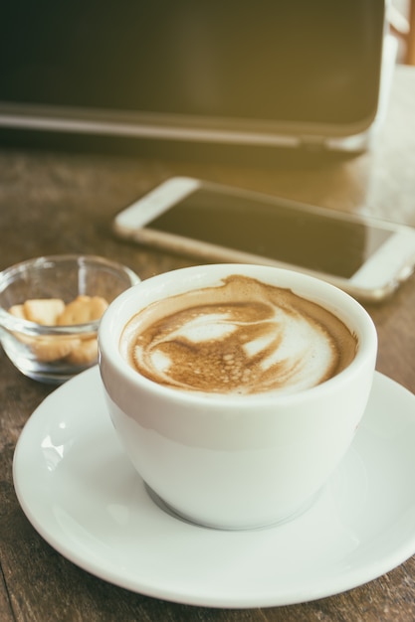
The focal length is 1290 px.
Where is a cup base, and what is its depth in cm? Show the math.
Pixel: (230, 528)
Opposite edges: (150, 498), (310, 508)
Size in pixels = √((310 - 150)² + (508 - 498)²) = 160 px
Real size ≈ 5.6 cm
Distance = focal length × real size / size in pixels = 1290 × 5.6 / 160 = 45.1 cm
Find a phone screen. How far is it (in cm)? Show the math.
Pixel: (273, 232)
Opposite edges: (155, 218), (376, 249)
Size in pixels = √((376 - 155)² + (249 - 218)²) = 223 px
Real size ≈ 11.6 cm
Distance = focal length × real size / size in pixels = 1290 × 11.6 / 223 = 67.1 cm
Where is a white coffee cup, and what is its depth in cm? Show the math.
Pixel: (236, 429)
Opposite edges: (108, 405), (357, 425)
Size in pixels = √((357 - 108)² + (425 - 405)²) = 250 px
Real size ≈ 8.3 cm
Distance = focal length × real size / size in pixels = 1290 × 8.3 / 250 = 42.8 cm
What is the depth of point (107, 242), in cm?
69.4
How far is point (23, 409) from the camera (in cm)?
53.9
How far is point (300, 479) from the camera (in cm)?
43.4
